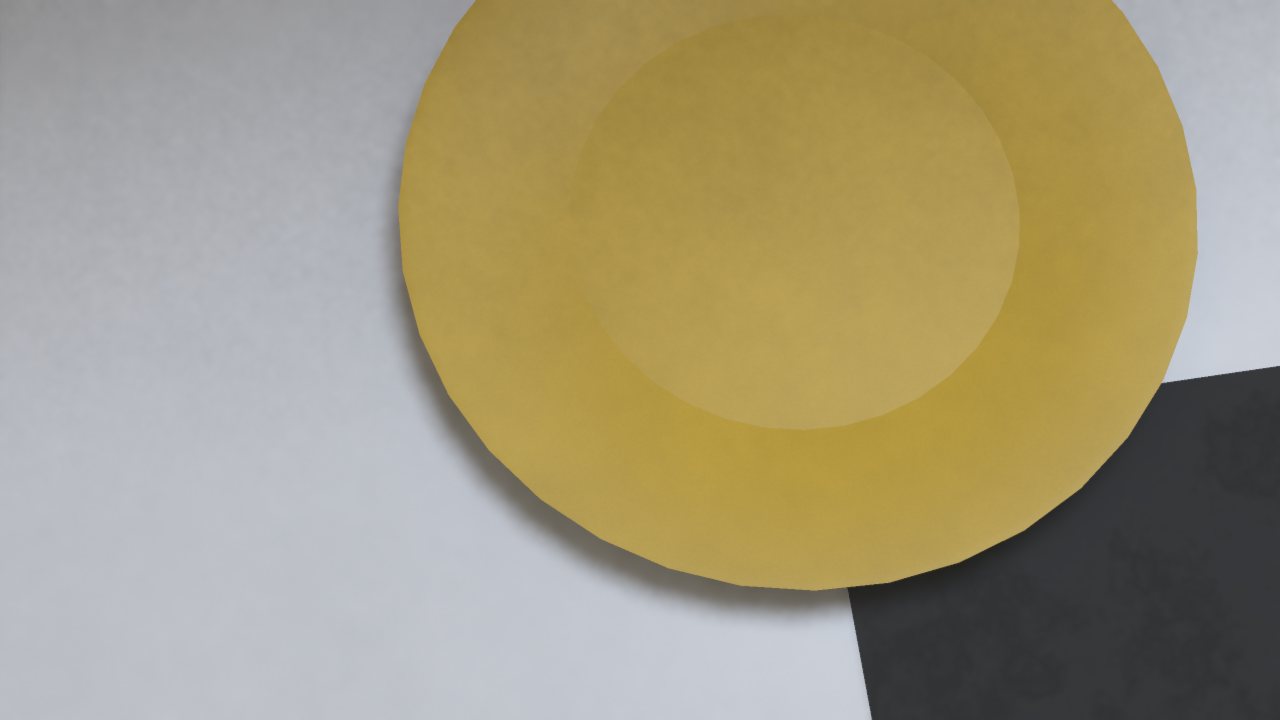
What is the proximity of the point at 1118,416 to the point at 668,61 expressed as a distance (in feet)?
0.610

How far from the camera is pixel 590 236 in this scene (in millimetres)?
620

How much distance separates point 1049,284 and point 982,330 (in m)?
0.026

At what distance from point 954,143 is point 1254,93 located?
0.102 m

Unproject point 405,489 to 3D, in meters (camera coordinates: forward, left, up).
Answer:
(0.599, 0.073, -0.040)

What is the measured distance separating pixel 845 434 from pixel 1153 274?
0.108m

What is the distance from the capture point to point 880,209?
24.46 inches

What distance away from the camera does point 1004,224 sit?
2.031ft

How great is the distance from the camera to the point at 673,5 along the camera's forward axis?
64.2cm

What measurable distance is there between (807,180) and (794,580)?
0.135 meters

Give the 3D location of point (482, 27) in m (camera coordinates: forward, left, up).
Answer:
(0.631, 0.051, 0.108)

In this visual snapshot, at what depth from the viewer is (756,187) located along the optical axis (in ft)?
2.049

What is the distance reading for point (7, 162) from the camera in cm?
63.7

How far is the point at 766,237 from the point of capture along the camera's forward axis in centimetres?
61.9

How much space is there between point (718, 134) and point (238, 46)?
164 millimetres

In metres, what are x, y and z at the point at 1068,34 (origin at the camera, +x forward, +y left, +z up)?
(0.629, -0.139, 0.106)

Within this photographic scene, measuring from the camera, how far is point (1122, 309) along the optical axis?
0.599 m

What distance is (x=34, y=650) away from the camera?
58.5cm
